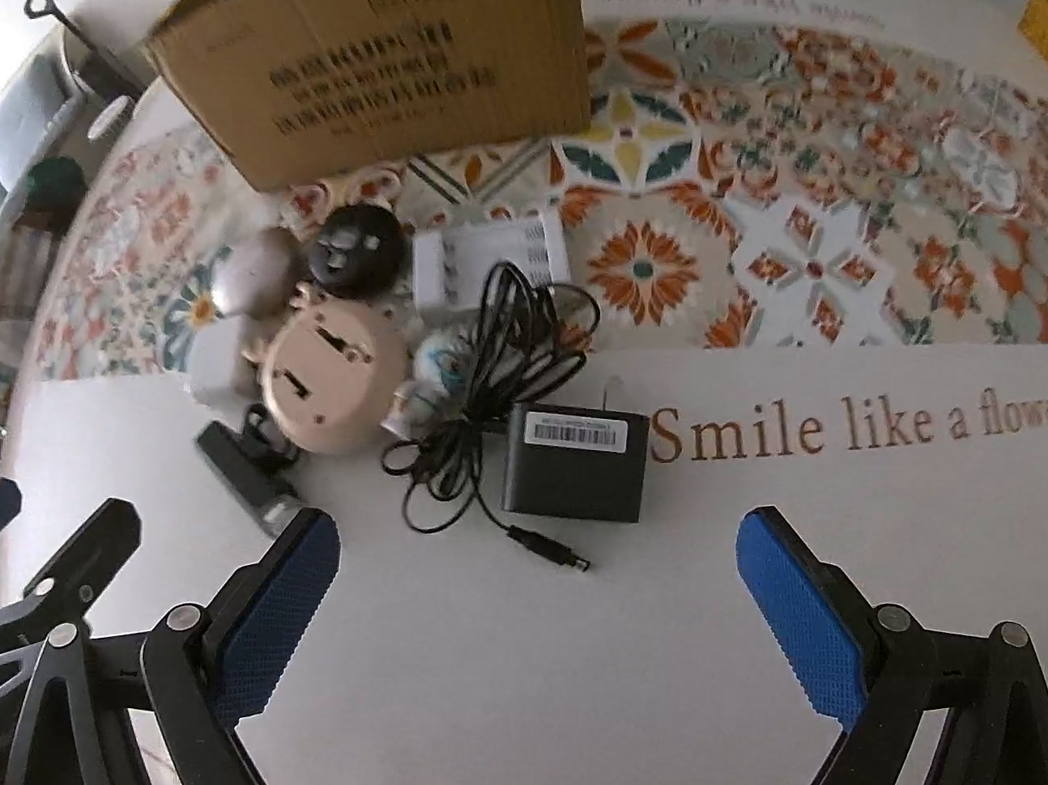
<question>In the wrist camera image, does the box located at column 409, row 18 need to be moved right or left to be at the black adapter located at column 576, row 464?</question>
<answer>right</answer>
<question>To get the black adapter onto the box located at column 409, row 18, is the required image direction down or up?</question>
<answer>up</answer>
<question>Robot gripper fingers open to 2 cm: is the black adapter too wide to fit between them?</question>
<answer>yes</answer>
